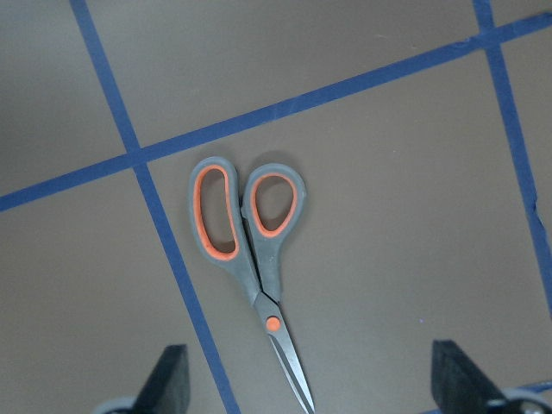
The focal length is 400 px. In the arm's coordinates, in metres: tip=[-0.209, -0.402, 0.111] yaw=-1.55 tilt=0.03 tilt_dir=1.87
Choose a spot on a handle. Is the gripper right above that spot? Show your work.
Handle: at (236, 262)
Where the gripper would land: (301, 272)
Error right in the picture ≈ -0.043 m
Error up in the picture ≈ 0.010 m
Picture right, in the arm's axes = (cos(yaw), sin(yaw)) = (cos(-1.55), sin(-1.55)) = (0.021, -1.000)
Picture up, in the arm's axes = (-sin(yaw), cos(yaw)) = (1.000, 0.021)
Move = error right × picture right + error up × picture up = -0.043 × (0.021, -1.000) + 0.010 × (1.000, 0.021) = (0.009, 0.043) m
New position = tip + move = (-0.209, -0.402) + (0.009, 0.043) = (-0.200, -0.359) m
Length of the move = √(0.009² + 0.043²) = 0.044 m
Lined up (within 0.02 m)? 0.044 ≥ 0.02, so no
